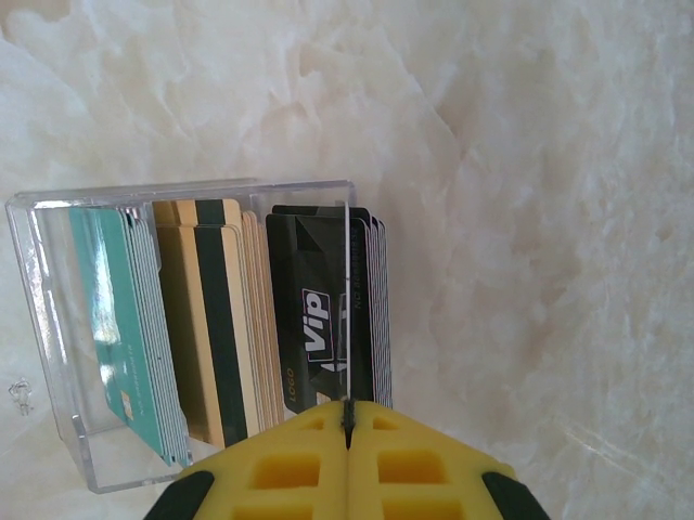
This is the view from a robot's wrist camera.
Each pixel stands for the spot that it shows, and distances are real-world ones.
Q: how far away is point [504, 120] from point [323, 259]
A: The distance is about 160 mm.
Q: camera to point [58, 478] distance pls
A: Roughly 185 mm.
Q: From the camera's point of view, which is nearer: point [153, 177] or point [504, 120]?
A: Point [153, 177], by the look of it.
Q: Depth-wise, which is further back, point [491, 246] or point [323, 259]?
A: Point [491, 246] sits farther back.
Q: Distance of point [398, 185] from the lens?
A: Close to 224 mm.
